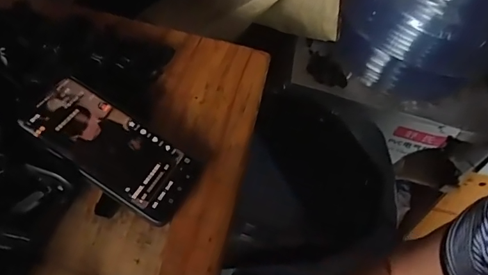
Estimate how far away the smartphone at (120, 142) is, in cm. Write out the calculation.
Edge pixels: (38, 102), (184, 200)
Actual size across the line of sight ~ 16.1 cm
Apparent size = sqrt((184 - 38)**2 + (200 - 102)**2) = 176 px
Focal length ~ 430 px
Distance from the camera = focal length * actual size / apparent size = 430 * 16.1 / 176 = 39.3 cm
